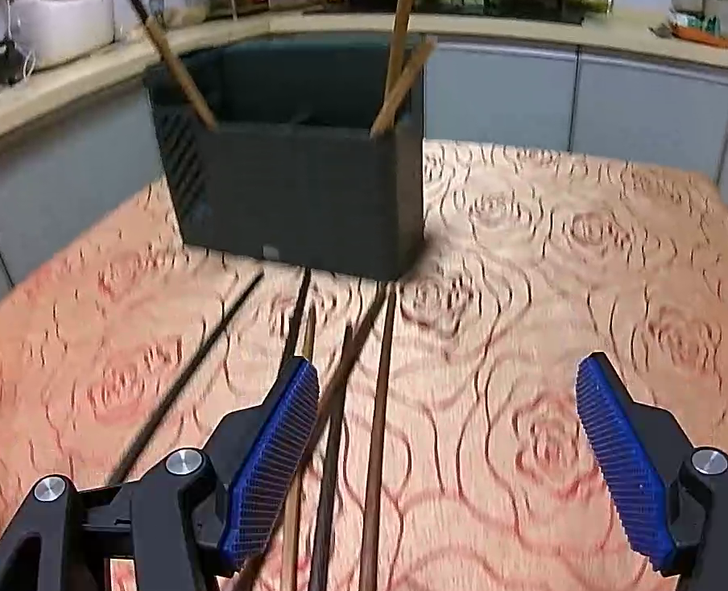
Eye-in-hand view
Operator: Please report the distance between the lens and the surface at <523, 413>. Use cm. Tell me briefly.
Robot: 25.6 centimeters, roughly.
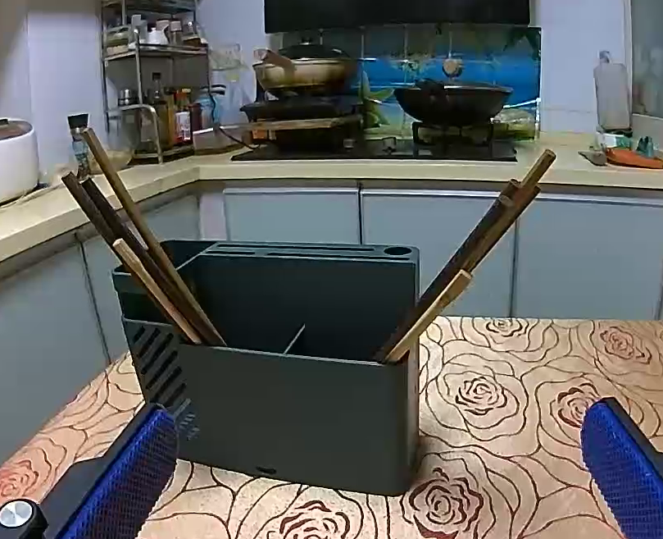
Operator: Please report the distance between the lens and the surface at <62, 239>. Use cm. Tell me briefly.
Robot: 86.1 centimeters, roughly.
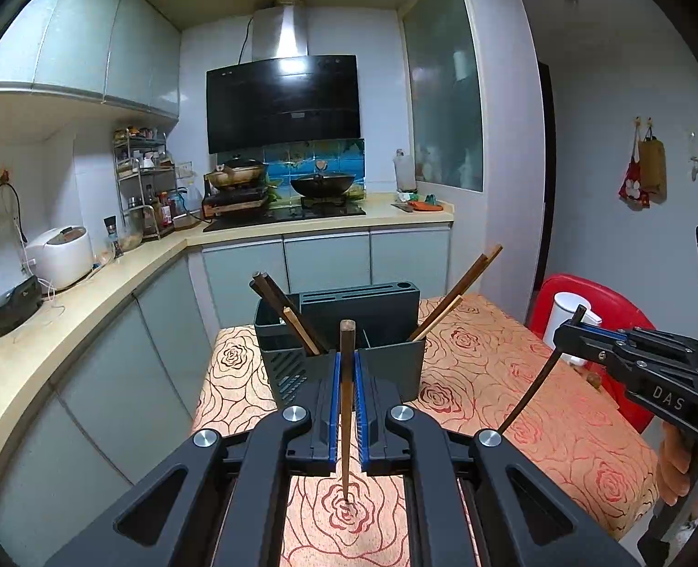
Operator: Please report the distance between the lens and the surface at <382, 85>. Use cm. Tell me briefly.
Robot: 140.9 centimeters, roughly.
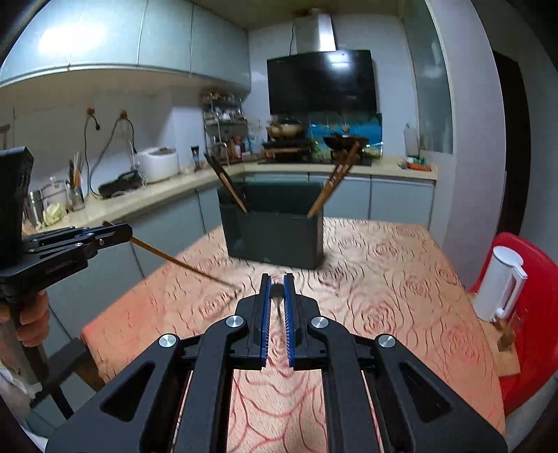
Operator: Please report the distance between the lens and the surface at <325, 137>. Use cm. Tell me briefly.
Robot: 132.2 centimeters, roughly.
